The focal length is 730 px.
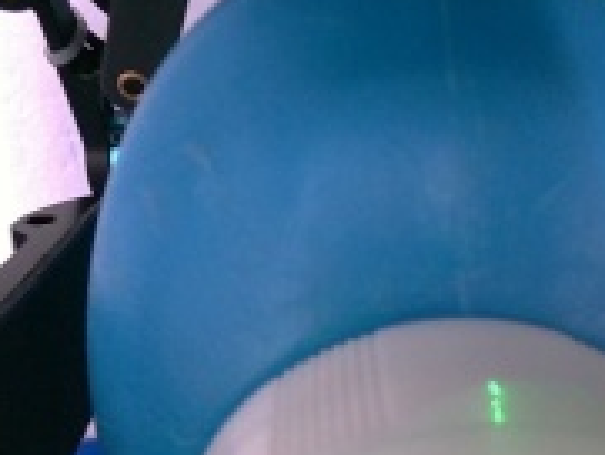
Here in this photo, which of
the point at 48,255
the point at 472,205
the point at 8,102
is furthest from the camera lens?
the point at 8,102

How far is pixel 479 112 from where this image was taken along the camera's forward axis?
0.219 feet

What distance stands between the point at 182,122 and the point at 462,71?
2.8 cm

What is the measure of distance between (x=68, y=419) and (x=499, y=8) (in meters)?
0.072

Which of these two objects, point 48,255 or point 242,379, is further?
point 48,255

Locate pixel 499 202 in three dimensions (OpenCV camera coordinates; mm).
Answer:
(18, -2, 66)

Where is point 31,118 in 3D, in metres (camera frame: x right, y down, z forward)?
(-0.094, -0.038, 0.254)

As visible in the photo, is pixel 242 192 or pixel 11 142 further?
pixel 11 142

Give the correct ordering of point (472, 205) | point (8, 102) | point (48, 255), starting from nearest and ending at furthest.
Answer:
point (472, 205) < point (48, 255) < point (8, 102)

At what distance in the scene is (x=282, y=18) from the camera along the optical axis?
0.073m

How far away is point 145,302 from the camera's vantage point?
0.240ft

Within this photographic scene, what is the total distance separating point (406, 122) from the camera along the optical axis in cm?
6.7

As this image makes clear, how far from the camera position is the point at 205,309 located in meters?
0.070

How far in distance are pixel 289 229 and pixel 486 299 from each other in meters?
0.019

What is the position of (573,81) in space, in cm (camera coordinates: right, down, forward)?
(2.6, -1.4, 6.9)

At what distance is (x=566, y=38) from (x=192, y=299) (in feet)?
0.146

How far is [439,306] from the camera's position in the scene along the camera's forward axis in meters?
0.066

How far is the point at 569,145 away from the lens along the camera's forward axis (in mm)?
68

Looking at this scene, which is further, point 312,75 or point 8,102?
point 8,102

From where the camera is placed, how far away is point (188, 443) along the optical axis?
7.1cm

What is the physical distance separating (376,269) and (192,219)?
1.9 centimetres

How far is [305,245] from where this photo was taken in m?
0.067
